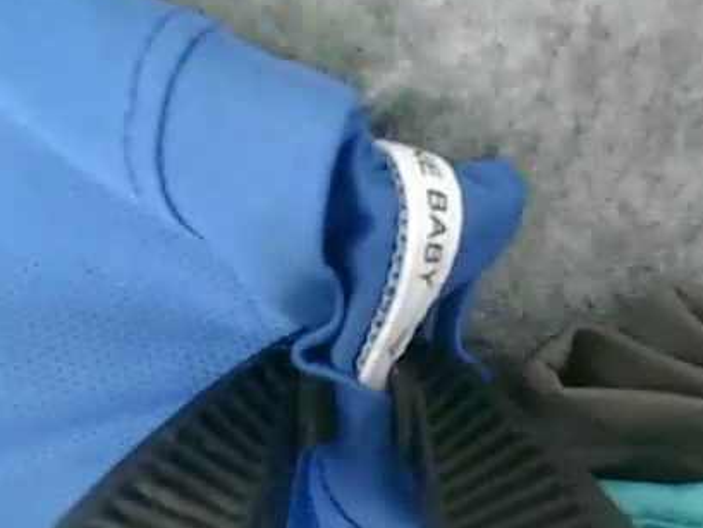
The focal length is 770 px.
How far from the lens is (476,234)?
108mm

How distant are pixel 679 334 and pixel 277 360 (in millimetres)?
60

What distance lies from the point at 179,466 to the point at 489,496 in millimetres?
37

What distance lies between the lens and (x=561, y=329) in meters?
0.125

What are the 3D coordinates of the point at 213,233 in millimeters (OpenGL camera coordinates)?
(-18, 4, -105)

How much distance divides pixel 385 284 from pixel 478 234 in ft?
0.050

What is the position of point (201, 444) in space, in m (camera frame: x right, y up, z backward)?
(-0.019, -0.023, -0.102)

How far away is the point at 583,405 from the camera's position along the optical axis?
0.108 metres

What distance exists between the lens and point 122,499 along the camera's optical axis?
92 mm

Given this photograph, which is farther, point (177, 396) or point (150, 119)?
point (177, 396)

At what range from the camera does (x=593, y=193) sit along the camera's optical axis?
0.118 m

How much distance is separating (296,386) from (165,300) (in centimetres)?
2.5

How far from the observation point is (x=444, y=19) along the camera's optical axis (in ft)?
0.361

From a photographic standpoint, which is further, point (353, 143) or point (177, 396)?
point (177, 396)

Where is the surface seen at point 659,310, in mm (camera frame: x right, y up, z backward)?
(47, -7, -116)

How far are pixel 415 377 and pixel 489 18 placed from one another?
0.176 feet

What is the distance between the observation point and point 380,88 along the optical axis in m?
0.114

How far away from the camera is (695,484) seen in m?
0.109

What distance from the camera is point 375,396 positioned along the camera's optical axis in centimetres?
11.6
